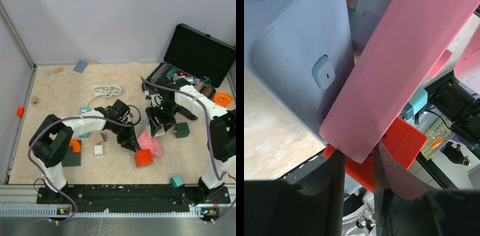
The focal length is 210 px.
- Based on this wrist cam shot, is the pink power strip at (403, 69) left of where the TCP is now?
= No.
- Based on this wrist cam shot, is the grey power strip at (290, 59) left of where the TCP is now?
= Yes.
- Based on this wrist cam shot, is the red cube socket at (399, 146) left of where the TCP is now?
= No.
